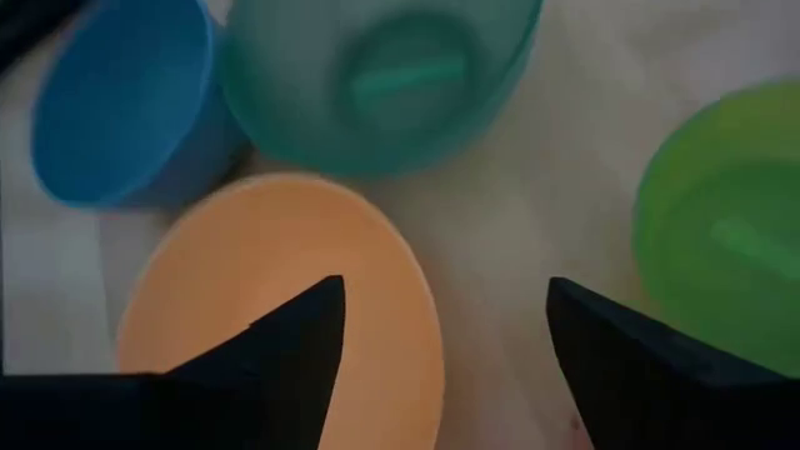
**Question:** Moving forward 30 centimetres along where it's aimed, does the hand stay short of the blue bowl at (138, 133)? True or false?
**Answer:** false

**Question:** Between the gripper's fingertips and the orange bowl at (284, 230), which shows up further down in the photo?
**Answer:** the gripper's fingertips

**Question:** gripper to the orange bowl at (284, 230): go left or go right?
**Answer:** left

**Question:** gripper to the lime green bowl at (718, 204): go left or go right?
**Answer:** right

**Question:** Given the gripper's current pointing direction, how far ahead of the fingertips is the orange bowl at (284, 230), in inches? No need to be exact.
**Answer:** roughly 5 inches

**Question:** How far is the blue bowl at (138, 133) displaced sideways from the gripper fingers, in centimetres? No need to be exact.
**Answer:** left 21 centimetres

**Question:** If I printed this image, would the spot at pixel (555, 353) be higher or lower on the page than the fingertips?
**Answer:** lower

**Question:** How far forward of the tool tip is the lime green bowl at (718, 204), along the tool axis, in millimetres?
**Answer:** roughly 81 millimetres

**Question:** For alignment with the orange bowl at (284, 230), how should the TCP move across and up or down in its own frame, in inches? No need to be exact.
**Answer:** left 3 inches, then down 1 inch

